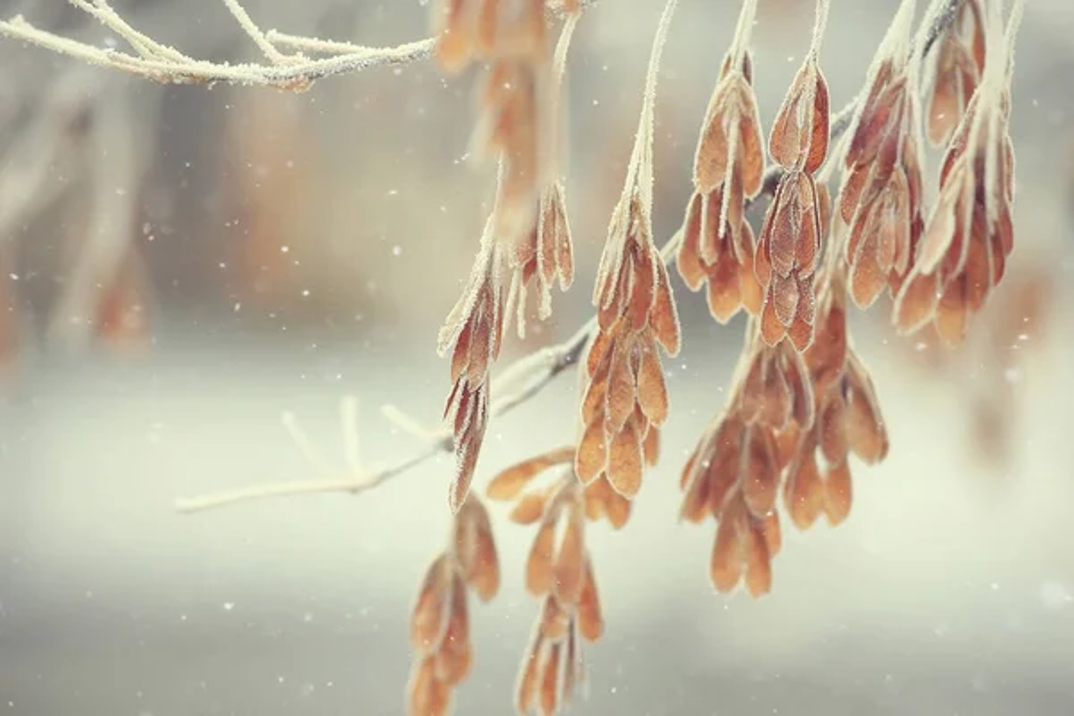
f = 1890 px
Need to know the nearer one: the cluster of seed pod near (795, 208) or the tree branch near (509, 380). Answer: the cluster of seed pod
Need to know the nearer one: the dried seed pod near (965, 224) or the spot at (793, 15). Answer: the dried seed pod near (965, 224)
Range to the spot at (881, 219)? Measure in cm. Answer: 61.9 cm
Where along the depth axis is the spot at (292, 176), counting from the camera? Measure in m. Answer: 0.851 m
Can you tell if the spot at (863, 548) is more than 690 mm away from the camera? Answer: yes
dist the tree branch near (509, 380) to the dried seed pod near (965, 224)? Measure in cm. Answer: 18.6 cm
